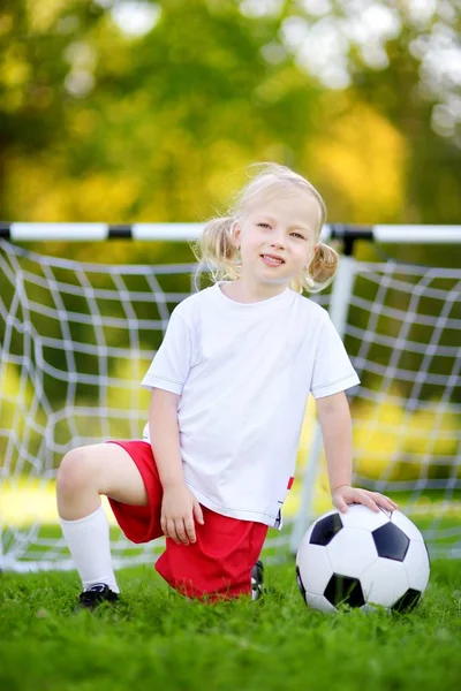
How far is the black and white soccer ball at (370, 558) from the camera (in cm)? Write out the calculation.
Opposite edges: (296, 559), (429, 559)
Actual size ≈ 32.2 cm
Apparent size = 429 − 296 = 133 px
Focal length ≈ 1960 px
Distance = focal length × actual size ÷ apparent size = 1960 × 32.2 ÷ 133 = 474.5 cm
